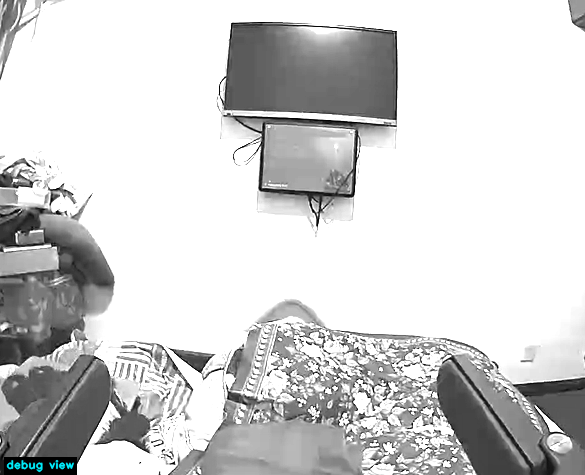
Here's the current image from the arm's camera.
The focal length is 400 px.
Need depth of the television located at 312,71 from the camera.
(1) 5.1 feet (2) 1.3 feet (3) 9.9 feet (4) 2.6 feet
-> 1
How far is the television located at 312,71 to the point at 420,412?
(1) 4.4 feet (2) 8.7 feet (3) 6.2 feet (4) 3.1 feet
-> 1
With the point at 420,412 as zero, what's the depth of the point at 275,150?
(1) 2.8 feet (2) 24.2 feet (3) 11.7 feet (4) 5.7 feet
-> 1
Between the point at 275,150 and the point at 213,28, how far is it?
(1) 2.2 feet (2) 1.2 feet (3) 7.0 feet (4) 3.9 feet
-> 1
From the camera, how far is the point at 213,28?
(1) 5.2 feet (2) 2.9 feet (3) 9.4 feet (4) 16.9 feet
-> 1
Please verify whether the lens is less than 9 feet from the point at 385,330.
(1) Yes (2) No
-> 1
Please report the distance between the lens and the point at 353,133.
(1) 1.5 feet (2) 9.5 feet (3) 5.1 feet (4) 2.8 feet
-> 3
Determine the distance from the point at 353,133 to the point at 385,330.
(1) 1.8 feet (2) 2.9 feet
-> 2
